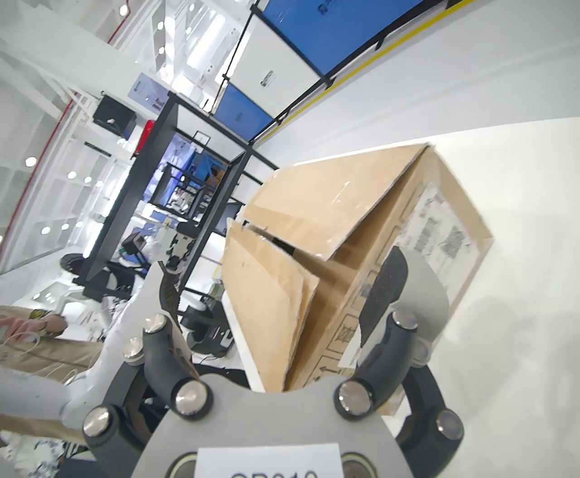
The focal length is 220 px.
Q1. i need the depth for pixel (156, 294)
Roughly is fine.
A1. 4 in

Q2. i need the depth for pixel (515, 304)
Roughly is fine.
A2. 8 in

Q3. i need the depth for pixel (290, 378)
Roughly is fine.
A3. 7 in

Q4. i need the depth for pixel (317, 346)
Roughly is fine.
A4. 6 in

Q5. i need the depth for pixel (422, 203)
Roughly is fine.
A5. 7 in

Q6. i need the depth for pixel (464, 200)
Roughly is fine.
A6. 7 in

